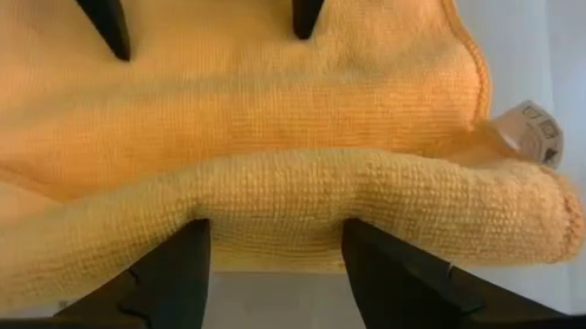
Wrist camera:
Teleop here — fingers closer to the white label at (528, 129) or the towel at (277, 135)?
the towel
